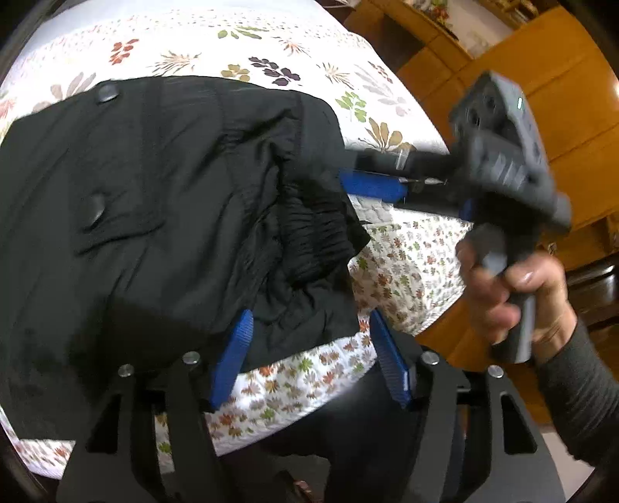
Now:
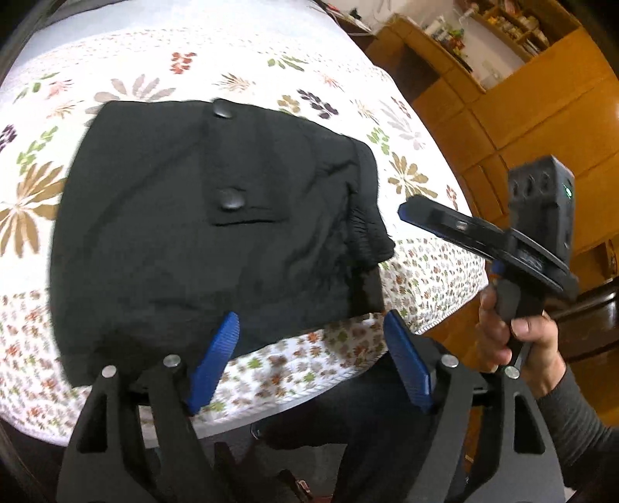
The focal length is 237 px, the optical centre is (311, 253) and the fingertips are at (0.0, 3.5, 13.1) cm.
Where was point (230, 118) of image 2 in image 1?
[113, 99]
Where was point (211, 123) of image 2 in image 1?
[89, 113]
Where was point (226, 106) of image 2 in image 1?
[115, 87]
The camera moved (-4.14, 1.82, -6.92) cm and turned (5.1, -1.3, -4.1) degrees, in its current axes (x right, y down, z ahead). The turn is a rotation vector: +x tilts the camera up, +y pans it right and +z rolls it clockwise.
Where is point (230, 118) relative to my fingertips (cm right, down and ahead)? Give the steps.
Same point in image 1: (113, 99)
Lens distortion: too large to triangulate
Depth by eye ≈ 17.2 cm
Right of the camera ≈ -6.9 cm
Down from the camera ≈ -11.7 cm
From the fingertips = (right, down, depth) − fingertips = (-6.9, -11.7, 17.2) − (0.0, 3.5, 13.1) = (-6.9, -15.2, 4.1) cm
Would closing now pinch that exact spot? no
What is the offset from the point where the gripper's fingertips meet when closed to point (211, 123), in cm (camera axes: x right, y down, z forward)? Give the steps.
Same point in image 1: (89, 113)
Lens distortion: too large to triangulate
Depth by eye ≈ 16.4 cm
Right of the camera ≈ -8.4 cm
Down from the camera ≈ -10.9 cm
From the fingertips = (right, down, depth) − fingertips = (-8.4, -10.9, 16.4) − (0.0, 3.5, 13.1) = (-8.4, -14.4, 3.3) cm
Would closing now pinch that exact spot? no
